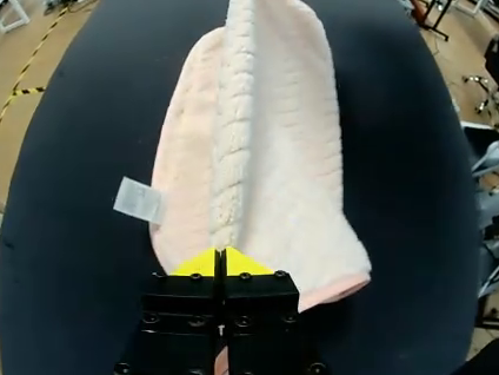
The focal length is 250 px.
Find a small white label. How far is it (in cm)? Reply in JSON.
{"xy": [139, 199], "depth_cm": 23.6}
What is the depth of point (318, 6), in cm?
35.7
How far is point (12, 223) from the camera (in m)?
0.24
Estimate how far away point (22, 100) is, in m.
1.29
